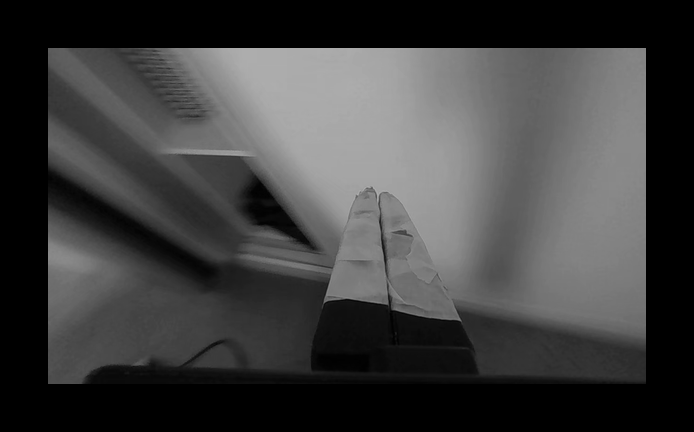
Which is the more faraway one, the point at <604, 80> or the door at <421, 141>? The door at <421, 141>
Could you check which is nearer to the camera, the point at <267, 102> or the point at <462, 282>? The point at <267, 102>
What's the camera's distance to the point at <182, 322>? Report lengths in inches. 43.1 inches
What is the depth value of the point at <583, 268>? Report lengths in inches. 21.5 inches
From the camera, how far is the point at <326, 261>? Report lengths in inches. 39.8 inches
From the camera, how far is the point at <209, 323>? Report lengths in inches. 42.1 inches
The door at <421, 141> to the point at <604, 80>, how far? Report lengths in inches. 7.3 inches
